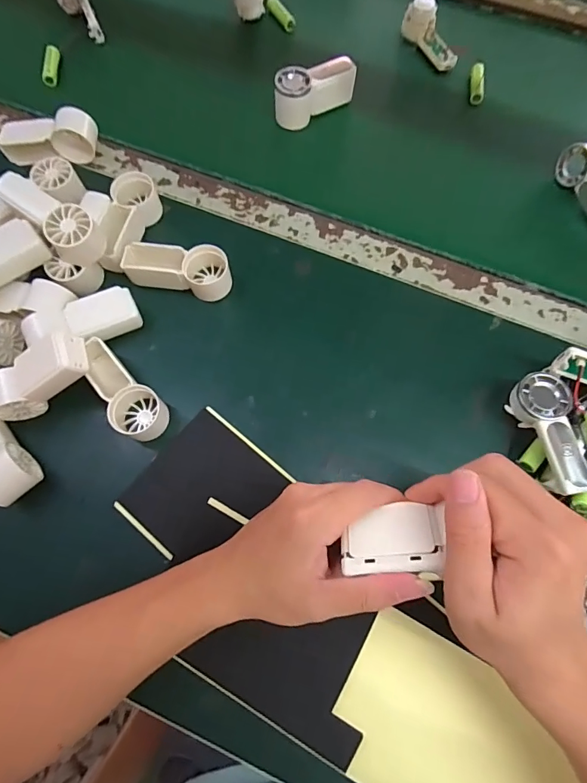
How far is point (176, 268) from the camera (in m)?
0.36
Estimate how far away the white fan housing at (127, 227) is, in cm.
40.3
